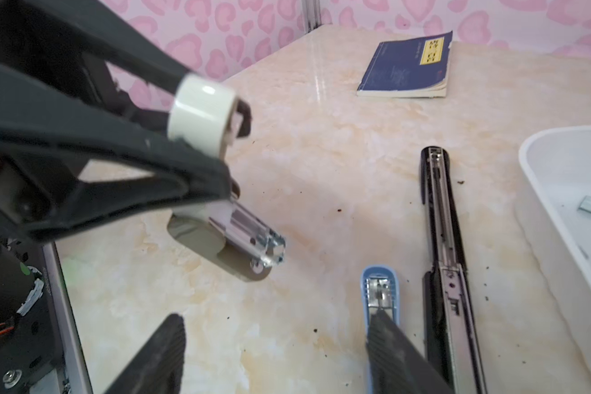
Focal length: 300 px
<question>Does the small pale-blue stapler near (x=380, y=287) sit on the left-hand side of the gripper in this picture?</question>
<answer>no</answer>
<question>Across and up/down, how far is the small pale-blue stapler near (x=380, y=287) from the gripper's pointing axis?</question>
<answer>The gripper should go 8 centimetres right and 10 centimetres down.</answer>
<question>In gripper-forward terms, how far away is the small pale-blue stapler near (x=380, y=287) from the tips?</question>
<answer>Looks like 10 centimetres.</answer>
